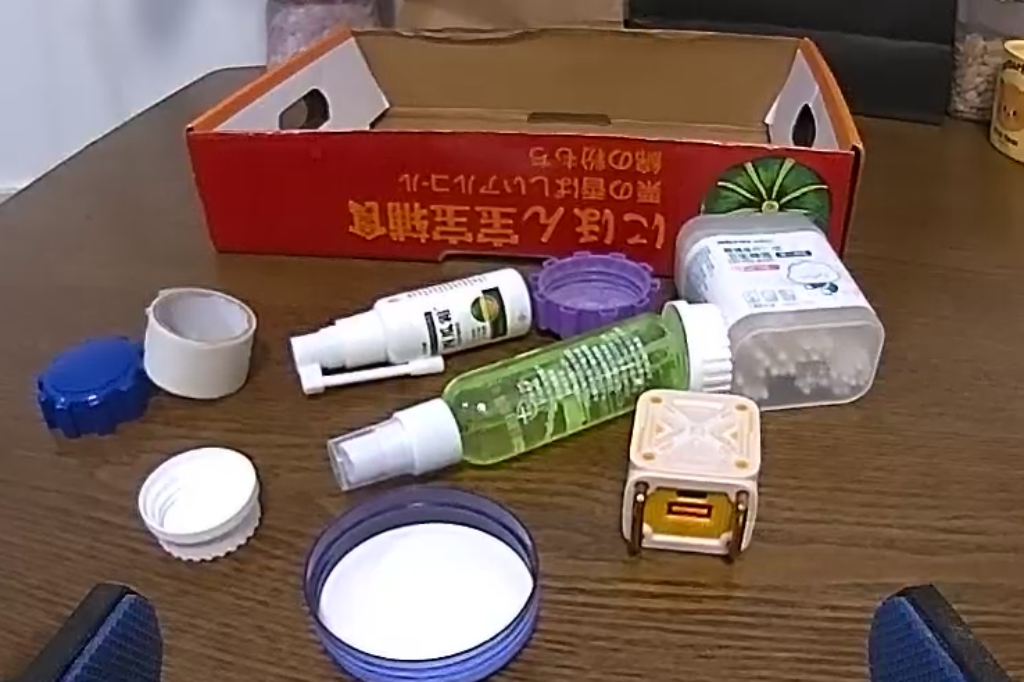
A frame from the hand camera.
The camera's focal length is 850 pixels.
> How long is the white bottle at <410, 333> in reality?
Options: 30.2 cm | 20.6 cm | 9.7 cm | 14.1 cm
9.7 cm
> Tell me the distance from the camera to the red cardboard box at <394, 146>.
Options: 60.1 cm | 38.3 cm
38.3 cm
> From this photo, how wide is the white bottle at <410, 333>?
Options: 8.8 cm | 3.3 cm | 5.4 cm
3.3 cm
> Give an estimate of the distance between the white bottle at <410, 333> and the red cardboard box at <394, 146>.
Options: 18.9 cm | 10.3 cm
10.3 cm
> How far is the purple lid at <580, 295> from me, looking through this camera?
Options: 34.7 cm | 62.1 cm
34.7 cm
